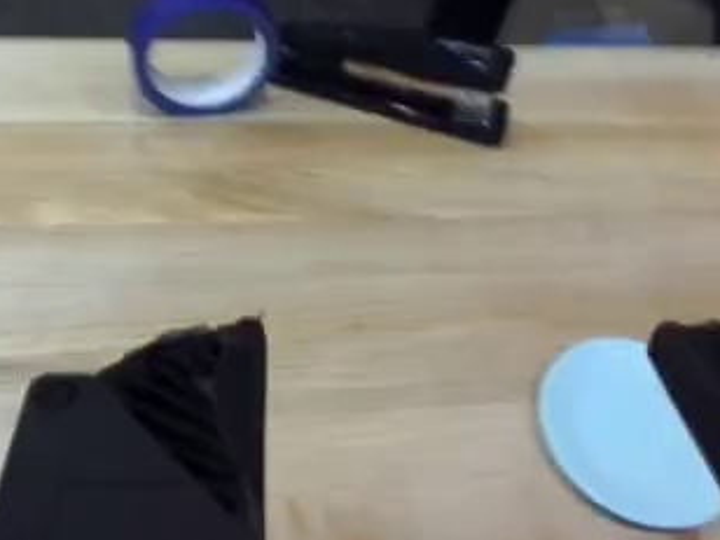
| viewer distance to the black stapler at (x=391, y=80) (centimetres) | 61.7 |
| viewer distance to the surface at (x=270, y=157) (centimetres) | 57.5 |
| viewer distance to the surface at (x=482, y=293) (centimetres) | 53.8 |
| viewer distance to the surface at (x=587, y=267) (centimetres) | 56.7 |
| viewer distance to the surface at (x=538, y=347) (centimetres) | 52.1 |
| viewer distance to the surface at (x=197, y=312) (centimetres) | 48.8 |
